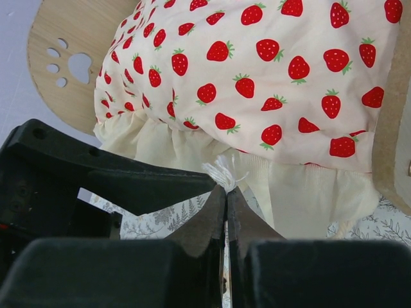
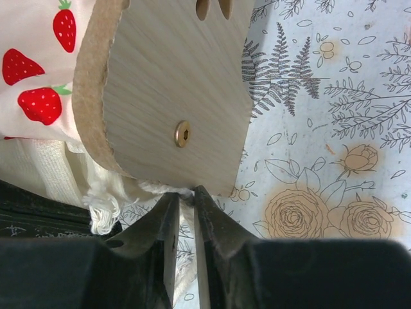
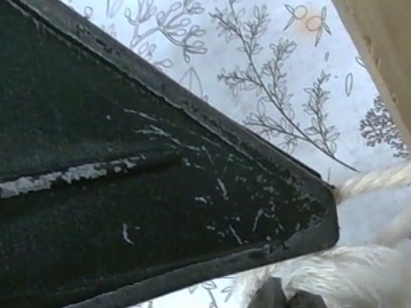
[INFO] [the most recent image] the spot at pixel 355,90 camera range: 8 inches
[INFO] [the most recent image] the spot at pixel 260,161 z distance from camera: 4 inches
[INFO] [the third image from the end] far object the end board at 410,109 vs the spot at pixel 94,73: the spot at pixel 94,73
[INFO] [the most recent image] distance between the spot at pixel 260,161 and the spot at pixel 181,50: 6 inches
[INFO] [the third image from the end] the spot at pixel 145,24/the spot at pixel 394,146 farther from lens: the spot at pixel 145,24
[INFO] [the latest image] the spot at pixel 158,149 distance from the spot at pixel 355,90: 5 inches
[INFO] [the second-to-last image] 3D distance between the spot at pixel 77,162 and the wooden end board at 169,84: 2 inches
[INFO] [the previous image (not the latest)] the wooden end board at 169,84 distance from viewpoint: 4 inches
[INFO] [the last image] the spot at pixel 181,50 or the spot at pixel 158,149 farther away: the spot at pixel 181,50
